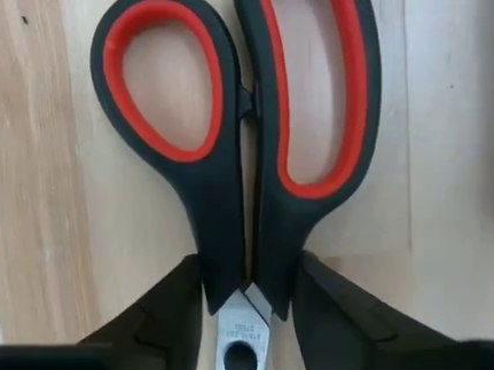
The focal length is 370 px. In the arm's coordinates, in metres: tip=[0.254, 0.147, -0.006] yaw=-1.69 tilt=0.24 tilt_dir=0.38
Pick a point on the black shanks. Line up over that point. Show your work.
Black shanks: pixel (225, 270)
Where the gripper would land: (244, 270)
Gap right in the image: about -0.005 m
Gap up in the image: about 0.002 m
Image right, in the arm's axes = (cos(yaw), sin(yaw)) = (cos(-1.69), sin(-1.69)) = (-0.119, -0.993)
Image up, in the arm's axes = (-sin(yaw), cos(yaw)) = (0.993, -0.119)
Move = gap right * image right + gap up * image up = -0.005 * (-0.119, -0.993) + 0.002 * (0.993, -0.119) = (0.003, 0.005) m
New position = tip + move = (0.254, 0.147) + (0.003, 0.005) = (0.257, 0.152) m
Length of the move = sqrt(0.003^2 + 0.005^2) = 0.006 m
Lined up to begin with (within 0.02 m)? 0.006 < 0.02, so yes
